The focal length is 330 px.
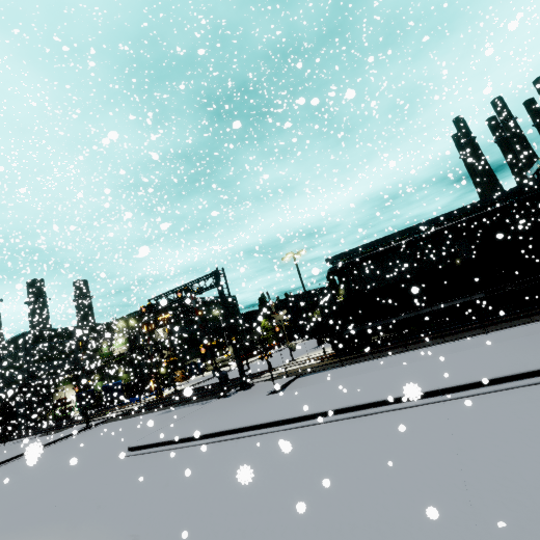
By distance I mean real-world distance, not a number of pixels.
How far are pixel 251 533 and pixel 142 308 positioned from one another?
79.4 feet

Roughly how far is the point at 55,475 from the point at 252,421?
10.4 metres

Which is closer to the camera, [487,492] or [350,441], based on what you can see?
[487,492]

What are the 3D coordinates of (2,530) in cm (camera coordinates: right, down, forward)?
(-828, 802, 1064)

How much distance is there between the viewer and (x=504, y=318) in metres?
20.7

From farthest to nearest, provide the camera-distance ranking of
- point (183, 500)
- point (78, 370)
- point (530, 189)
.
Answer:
1. point (78, 370)
2. point (530, 189)
3. point (183, 500)

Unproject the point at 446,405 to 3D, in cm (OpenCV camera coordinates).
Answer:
(504, 387, 994)

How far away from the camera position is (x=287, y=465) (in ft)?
29.6

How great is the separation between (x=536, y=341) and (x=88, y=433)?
3087 cm

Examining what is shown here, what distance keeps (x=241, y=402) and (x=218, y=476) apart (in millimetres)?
9538

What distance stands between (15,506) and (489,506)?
15.9 metres

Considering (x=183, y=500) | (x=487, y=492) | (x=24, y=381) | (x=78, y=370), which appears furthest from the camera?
(x=78, y=370)

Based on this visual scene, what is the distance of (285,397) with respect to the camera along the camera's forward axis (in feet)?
55.1

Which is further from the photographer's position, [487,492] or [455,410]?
[455,410]

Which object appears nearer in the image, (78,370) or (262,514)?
(262,514)

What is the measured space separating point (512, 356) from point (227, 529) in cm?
1072

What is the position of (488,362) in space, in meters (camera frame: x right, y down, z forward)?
(7.62, 3.22, 12.03)

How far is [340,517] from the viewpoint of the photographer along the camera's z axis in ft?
19.9

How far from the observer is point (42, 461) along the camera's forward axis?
68.9 feet

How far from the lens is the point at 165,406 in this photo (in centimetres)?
2954

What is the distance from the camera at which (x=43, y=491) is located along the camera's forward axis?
13.8 meters

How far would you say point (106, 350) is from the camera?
66.8m

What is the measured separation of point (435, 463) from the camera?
6.91 meters
